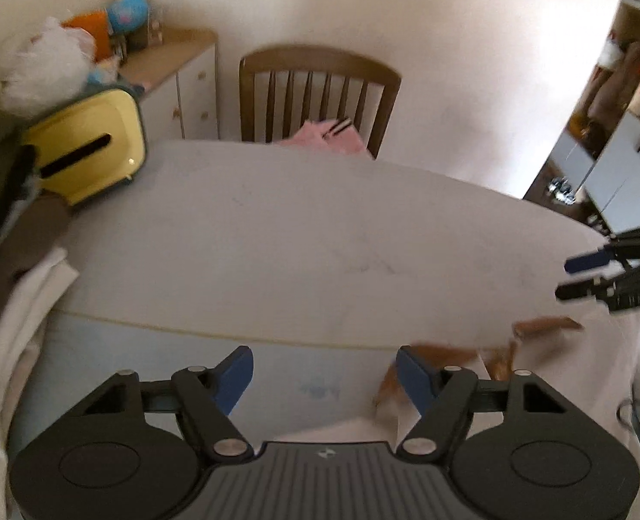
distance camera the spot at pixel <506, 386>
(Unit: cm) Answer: 8.2
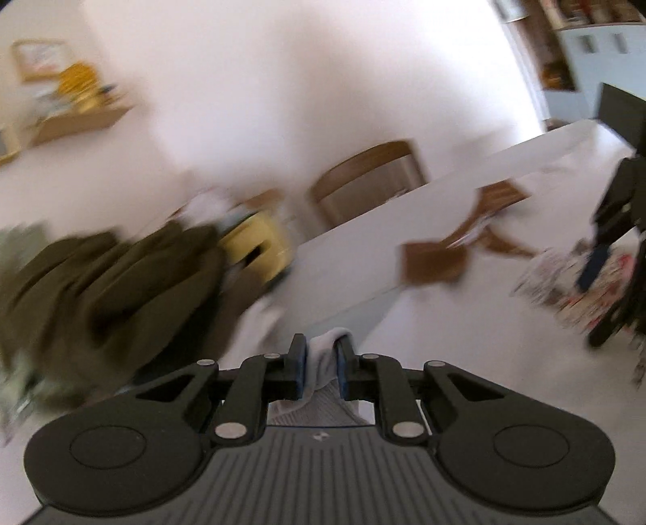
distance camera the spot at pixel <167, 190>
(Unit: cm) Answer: 110.0
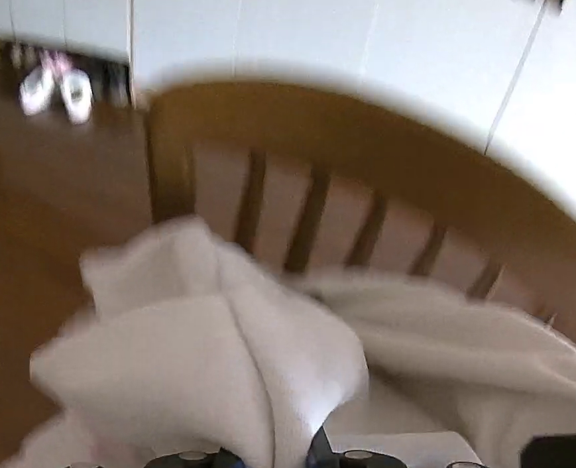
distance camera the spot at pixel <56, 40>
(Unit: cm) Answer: 168.7
